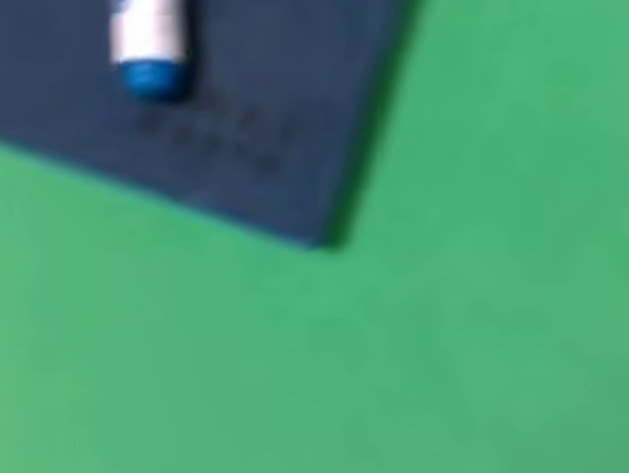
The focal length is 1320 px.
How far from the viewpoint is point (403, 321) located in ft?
1.19

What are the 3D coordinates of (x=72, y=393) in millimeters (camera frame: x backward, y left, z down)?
(-359, 64, 41)

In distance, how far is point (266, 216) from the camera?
352 mm

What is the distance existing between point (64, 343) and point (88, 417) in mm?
21

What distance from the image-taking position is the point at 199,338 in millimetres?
361

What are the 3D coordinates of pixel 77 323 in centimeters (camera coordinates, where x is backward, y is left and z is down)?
(-36.1, 6.3, 2.3)

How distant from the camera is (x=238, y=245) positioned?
0.36m

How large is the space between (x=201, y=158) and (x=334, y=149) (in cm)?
3.5

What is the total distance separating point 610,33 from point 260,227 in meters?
0.11

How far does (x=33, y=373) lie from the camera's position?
0.36m

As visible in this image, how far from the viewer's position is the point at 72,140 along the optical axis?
35.5 centimetres

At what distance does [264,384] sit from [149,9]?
0.341ft

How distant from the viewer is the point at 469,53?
369mm

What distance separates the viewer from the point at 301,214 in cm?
35.1

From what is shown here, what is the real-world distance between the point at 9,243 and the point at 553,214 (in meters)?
0.15

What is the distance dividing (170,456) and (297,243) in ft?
0.21

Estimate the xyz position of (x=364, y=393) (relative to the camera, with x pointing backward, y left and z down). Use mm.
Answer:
(-359, -14, 42)

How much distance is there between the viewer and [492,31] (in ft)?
1.21
